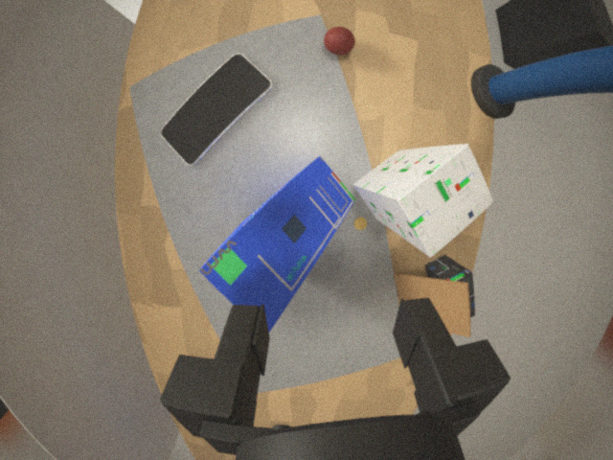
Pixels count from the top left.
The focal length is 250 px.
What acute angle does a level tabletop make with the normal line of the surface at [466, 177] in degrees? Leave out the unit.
90
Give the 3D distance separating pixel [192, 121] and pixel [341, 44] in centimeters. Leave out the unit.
21.0
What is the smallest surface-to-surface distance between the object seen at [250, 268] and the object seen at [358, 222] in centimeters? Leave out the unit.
2.0
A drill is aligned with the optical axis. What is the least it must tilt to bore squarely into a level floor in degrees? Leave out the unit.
15
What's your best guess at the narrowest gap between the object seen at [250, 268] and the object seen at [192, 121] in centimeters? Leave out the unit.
10.0
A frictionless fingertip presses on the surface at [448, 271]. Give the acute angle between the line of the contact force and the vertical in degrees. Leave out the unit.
90
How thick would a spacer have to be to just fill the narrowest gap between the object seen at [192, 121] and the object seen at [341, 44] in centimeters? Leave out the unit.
8.2
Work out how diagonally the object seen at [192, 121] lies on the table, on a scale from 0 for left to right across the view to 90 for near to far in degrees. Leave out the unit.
43
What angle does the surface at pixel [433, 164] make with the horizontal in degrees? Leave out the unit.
90
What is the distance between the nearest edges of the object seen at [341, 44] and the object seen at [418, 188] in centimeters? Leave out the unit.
14.4
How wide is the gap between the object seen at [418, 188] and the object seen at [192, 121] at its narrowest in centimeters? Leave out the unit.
16.2
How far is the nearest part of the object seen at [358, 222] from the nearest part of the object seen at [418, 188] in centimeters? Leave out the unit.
1.2
